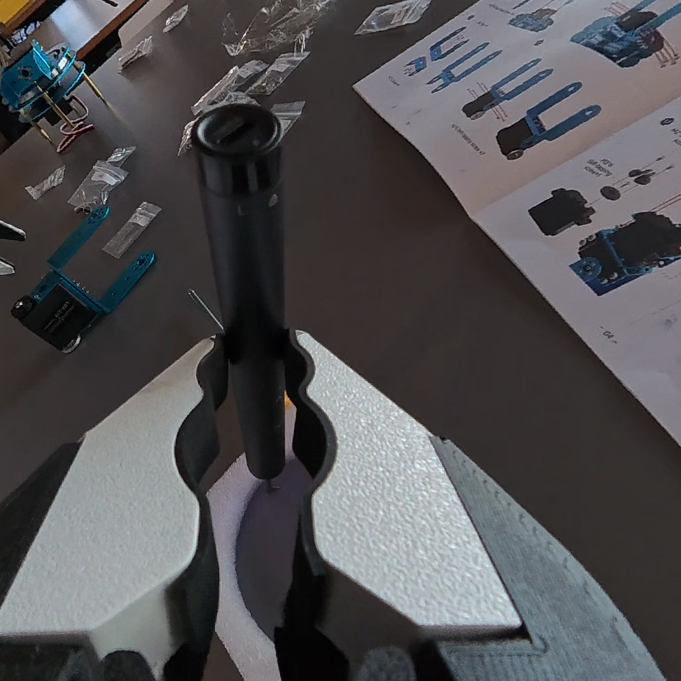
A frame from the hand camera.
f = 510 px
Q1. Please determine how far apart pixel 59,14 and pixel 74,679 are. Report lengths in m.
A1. 3.854

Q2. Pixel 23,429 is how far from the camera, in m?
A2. 0.353

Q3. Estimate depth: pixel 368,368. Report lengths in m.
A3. 0.269

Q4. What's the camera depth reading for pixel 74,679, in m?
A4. 0.053

